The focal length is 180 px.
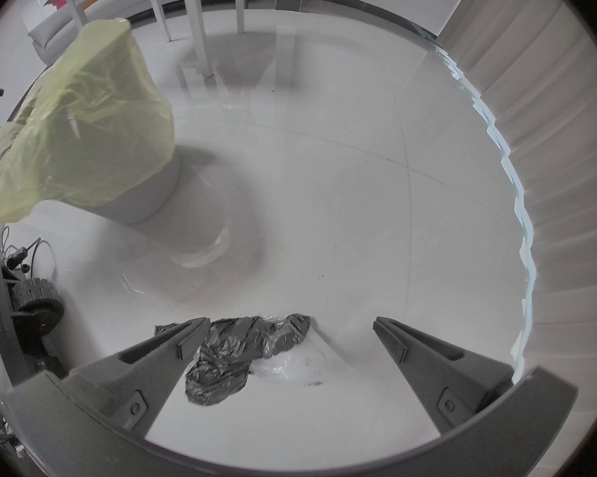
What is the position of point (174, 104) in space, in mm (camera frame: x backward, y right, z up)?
(-295, -286, 313)

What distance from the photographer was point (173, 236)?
0.248m

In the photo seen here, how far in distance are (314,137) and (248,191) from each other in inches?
6.66

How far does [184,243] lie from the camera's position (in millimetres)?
249

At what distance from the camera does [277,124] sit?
31.2 cm

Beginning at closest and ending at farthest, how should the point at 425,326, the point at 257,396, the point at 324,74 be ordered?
the point at 257,396, the point at 425,326, the point at 324,74

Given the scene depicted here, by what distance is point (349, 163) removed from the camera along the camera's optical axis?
1.034 feet

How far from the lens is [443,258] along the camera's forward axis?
12.13 inches

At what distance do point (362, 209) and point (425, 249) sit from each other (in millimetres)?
153

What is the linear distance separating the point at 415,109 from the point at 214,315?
0.715 m

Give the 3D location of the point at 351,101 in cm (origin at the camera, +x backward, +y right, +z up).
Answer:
(-36.0, 13.3, 33.2)

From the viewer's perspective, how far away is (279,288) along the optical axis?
0.256 meters

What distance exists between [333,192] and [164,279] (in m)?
0.312

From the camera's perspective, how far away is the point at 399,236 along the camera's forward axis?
300 mm

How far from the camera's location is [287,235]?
10.73 inches

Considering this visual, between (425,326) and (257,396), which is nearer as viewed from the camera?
(257,396)

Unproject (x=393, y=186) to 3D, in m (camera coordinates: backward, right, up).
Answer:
(-0.320, 0.188, 0.100)

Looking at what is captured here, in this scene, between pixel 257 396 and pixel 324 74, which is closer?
pixel 257 396

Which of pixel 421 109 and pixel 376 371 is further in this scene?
pixel 421 109

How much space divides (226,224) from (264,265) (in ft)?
0.286

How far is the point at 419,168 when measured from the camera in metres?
0.345

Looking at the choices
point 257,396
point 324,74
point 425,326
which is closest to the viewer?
point 257,396

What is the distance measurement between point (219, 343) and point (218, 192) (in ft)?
0.726
